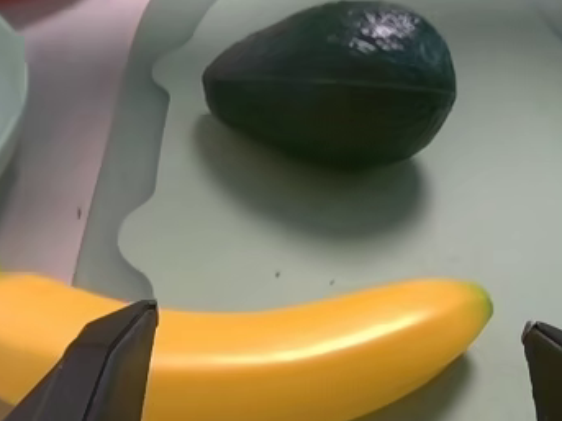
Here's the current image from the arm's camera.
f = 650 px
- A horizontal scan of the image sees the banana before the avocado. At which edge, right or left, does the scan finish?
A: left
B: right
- B
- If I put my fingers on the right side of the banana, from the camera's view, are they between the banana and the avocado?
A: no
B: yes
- B
